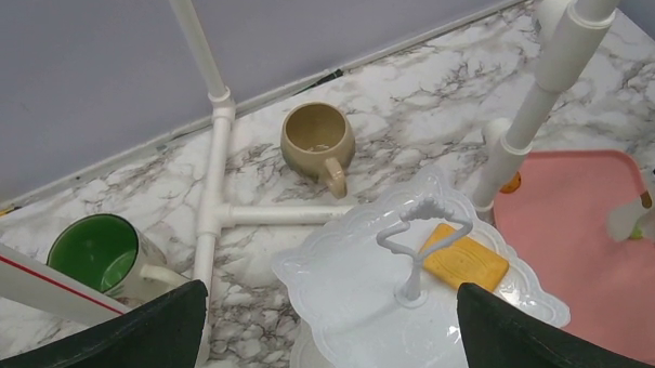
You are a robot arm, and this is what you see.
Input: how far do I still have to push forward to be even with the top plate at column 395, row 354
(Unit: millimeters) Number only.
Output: 37
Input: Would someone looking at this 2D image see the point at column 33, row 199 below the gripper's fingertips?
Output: no
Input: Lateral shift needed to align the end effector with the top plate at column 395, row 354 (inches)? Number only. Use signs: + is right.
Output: 1.4
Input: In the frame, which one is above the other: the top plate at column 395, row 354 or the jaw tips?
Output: the jaw tips
